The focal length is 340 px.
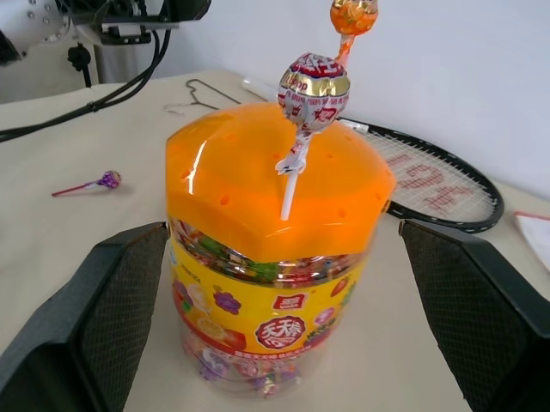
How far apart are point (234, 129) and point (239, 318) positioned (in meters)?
0.113

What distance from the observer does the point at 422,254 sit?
9.2cm

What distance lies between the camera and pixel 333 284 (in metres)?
0.196

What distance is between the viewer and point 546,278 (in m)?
0.400

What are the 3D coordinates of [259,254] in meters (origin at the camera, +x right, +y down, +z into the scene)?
(-0.005, 0.024, 0.166)

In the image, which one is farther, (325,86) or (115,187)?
(115,187)

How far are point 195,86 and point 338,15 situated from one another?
713mm

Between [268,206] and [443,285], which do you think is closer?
[443,285]

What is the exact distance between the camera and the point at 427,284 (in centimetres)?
8.8

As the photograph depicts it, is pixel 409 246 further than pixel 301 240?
No

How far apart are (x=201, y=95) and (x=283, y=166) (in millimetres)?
701

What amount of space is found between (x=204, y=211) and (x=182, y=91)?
69.2 centimetres

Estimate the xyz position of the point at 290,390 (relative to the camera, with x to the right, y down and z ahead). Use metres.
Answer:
(0.018, 0.156, 0.282)

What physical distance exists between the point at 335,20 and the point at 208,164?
106mm

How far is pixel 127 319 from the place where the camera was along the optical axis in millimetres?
71

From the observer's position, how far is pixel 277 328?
211mm

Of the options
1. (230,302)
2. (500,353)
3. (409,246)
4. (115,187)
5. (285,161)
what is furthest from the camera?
(115,187)

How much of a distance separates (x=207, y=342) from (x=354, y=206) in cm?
14.8

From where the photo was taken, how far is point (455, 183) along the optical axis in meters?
0.558

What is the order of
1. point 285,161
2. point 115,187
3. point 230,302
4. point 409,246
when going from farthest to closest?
point 115,187 → point 230,302 → point 285,161 → point 409,246

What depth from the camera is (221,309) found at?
0.208m

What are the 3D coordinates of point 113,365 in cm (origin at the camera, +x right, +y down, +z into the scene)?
(-3.0, 3.1, 6.5)

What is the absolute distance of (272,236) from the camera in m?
0.159
